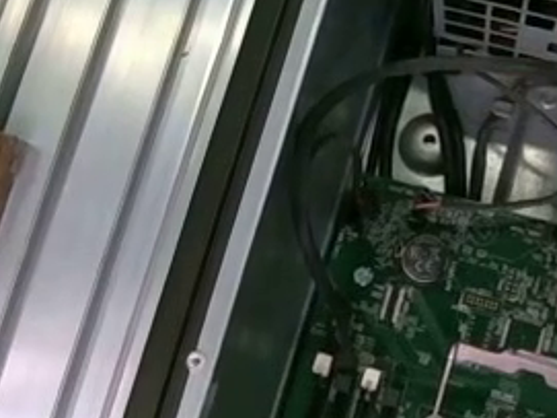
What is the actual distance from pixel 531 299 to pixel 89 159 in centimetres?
22.0

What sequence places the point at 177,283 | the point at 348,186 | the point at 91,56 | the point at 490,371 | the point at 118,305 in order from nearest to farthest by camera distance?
the point at 177,283 → the point at 490,371 → the point at 348,186 → the point at 118,305 → the point at 91,56

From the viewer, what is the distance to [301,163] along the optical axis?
0.848ft

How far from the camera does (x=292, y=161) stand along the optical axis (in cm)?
25.8

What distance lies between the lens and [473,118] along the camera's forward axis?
370 mm

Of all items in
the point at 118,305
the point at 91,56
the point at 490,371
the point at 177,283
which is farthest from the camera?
the point at 91,56

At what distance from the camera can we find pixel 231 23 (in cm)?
41.0

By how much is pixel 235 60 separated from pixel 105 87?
0.213 meters

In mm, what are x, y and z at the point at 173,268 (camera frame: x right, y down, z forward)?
(-26, 15, 212)

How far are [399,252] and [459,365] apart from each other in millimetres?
54

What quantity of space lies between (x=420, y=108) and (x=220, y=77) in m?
0.098

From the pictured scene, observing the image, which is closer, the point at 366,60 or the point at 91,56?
the point at 366,60

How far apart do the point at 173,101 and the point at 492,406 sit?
20.8 cm

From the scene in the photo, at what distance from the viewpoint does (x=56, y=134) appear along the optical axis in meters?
0.418

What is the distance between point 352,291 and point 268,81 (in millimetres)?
155

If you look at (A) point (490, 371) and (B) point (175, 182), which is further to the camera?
(B) point (175, 182)

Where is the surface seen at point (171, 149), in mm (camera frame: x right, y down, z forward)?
(-50, -28, 404)

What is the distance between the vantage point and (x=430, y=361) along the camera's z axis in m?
0.337

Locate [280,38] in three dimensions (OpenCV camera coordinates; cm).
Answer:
(0.1, -4.4, 21.8)

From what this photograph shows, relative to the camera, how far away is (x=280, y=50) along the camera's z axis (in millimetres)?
217

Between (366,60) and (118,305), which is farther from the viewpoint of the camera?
(118,305)

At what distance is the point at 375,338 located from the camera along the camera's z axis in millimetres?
345

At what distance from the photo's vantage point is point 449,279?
343 millimetres
